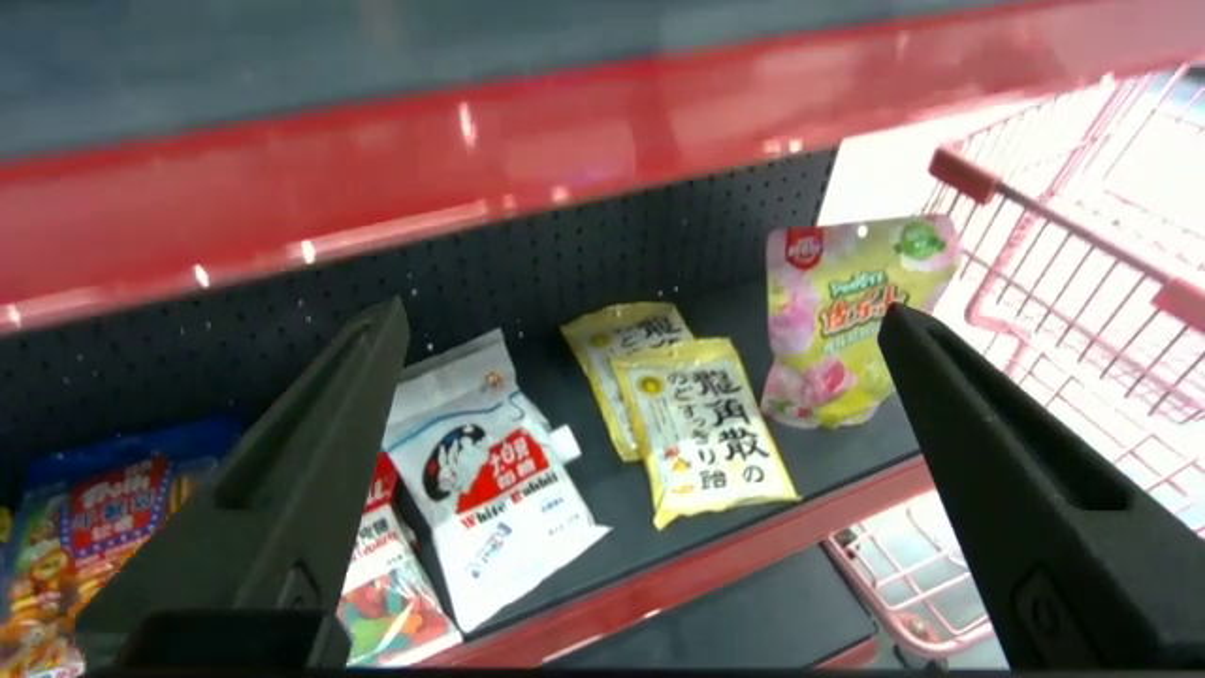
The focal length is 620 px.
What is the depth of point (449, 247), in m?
0.573
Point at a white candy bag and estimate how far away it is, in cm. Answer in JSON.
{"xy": [471, 443], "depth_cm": 53.5}
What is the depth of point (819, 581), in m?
0.905
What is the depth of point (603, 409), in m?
0.611
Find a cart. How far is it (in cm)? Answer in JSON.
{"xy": [1077, 234], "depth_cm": 49.0}
